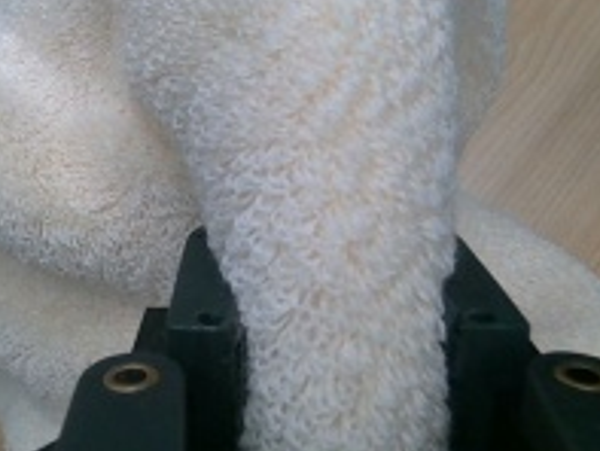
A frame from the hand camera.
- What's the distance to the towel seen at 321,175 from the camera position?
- It's 0.081 m away.
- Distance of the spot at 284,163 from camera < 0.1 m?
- Yes
